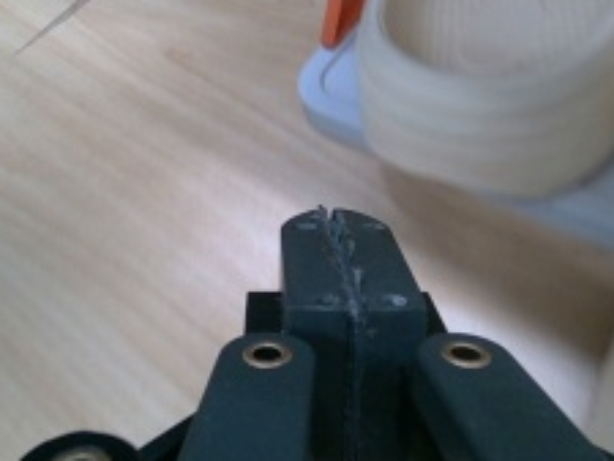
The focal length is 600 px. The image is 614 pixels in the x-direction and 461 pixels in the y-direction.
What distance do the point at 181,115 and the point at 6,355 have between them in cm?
12.3

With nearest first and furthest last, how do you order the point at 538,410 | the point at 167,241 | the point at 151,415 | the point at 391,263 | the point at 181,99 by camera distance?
the point at 538,410, the point at 391,263, the point at 151,415, the point at 167,241, the point at 181,99

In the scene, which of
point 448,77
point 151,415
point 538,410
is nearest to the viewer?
point 538,410

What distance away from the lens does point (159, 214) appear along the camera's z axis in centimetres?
23.7

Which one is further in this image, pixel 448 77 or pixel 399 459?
pixel 448 77

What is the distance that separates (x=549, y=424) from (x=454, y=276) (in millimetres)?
135

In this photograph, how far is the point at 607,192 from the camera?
18.4 centimetres

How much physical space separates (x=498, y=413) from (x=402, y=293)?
0.023m

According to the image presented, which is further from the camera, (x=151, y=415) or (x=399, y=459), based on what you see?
(x=151, y=415)

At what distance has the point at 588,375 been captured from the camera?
16.9 centimetres

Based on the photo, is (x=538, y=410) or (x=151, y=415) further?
(x=151, y=415)

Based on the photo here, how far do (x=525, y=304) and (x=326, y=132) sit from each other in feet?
0.332

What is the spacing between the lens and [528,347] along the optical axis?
176 millimetres

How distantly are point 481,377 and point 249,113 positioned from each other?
0.204 meters

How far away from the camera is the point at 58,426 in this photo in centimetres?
19.7

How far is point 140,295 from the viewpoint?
21.8cm

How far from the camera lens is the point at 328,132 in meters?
0.236

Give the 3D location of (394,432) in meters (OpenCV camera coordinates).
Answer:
(0.012, 0.027, 0.080)

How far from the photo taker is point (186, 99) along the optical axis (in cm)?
27.0

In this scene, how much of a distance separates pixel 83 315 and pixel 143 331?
0.091 ft

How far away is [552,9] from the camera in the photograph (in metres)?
0.190

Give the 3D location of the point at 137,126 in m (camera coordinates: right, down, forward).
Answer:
(-0.078, -0.048, 0.269)

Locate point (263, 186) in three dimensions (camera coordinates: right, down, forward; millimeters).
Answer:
(-17, -17, 232)
